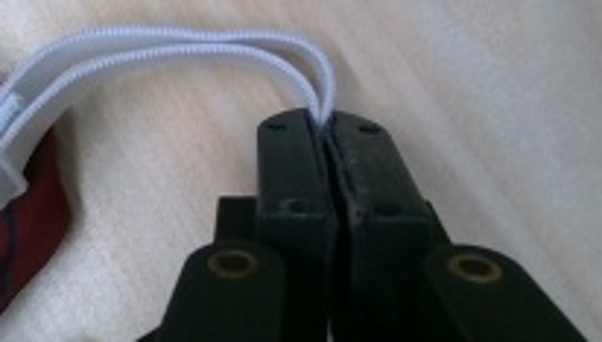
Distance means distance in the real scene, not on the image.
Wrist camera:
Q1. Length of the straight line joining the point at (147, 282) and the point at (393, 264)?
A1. About 0.053 m apart.

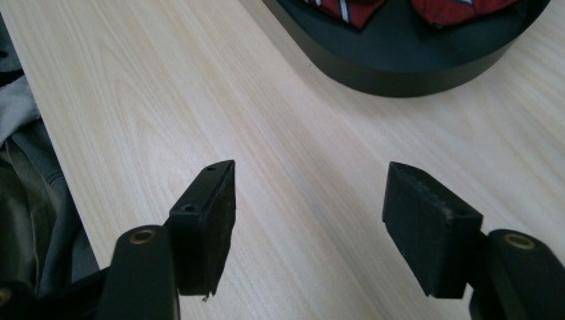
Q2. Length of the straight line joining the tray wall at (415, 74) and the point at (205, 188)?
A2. About 0.128 m apart.

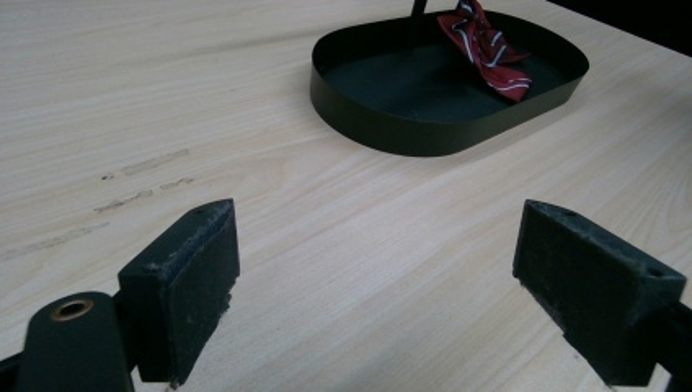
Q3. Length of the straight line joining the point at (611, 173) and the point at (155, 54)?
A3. About 0.391 m apart.

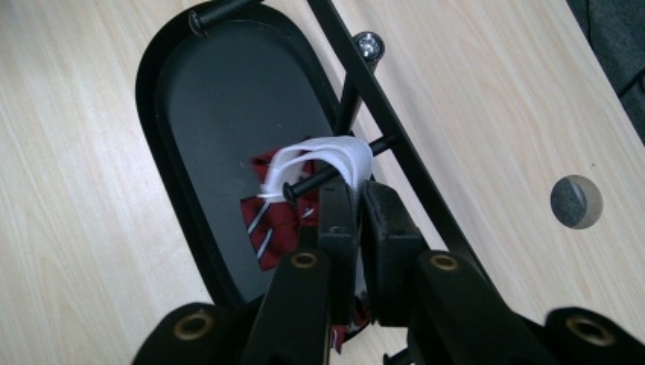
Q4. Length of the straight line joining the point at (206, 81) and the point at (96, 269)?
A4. About 0.189 m apart.

